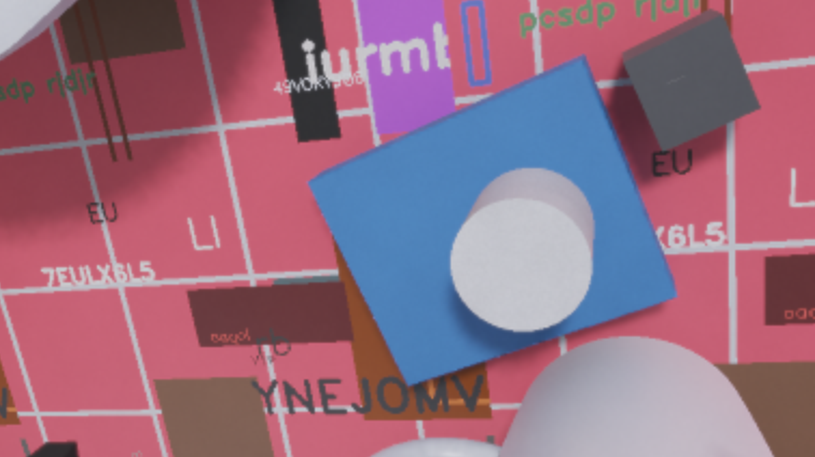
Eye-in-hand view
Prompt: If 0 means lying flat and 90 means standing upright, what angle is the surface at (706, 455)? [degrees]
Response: Around 88°

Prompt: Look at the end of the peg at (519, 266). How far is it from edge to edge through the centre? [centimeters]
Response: Around 3 cm

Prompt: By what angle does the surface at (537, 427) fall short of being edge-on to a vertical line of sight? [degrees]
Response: Around 3°

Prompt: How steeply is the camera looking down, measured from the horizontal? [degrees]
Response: Around 69°

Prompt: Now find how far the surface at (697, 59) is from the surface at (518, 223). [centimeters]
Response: Around 5 cm

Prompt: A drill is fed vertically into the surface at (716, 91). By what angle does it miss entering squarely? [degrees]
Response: Around 0°

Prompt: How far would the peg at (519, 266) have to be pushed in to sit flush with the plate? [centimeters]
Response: Around 3 cm

